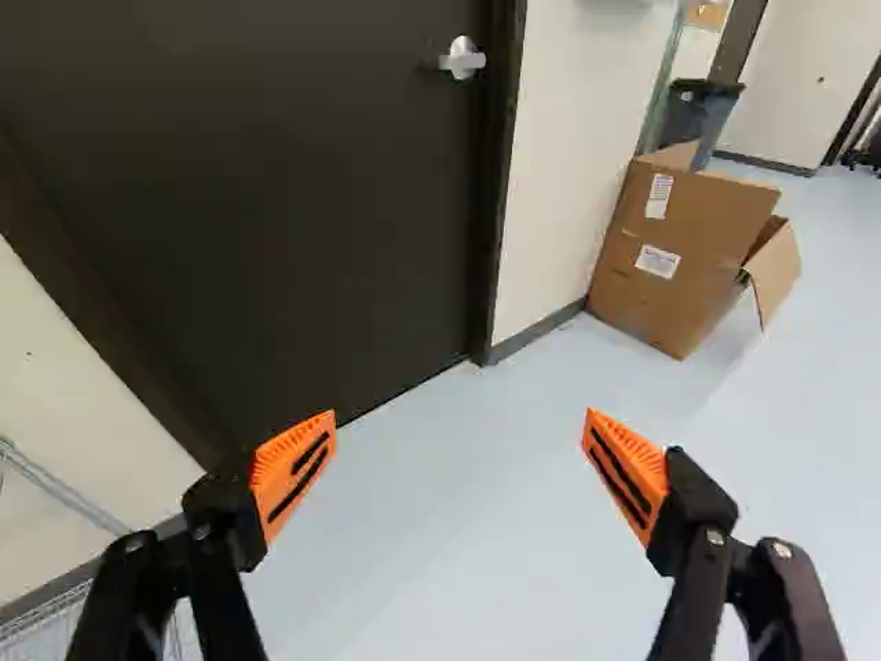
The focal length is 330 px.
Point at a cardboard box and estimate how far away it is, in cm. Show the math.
Position in the image: (688, 243)
Opposite edges: (616, 214), (782, 297)
Span in pixels = sqrt((782 - 616)^2 + (297 - 214)^2) = 186 px
Actual span ≈ 74.2 cm
Depth = focal length * actual span / span in pixels = 330 * 74.2 / 186 = 131.6 cm
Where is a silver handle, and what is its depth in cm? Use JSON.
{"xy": [461, 58], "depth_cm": 69.7}
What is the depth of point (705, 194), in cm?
110.5
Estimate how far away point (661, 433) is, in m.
1.155
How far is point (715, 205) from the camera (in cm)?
109.6
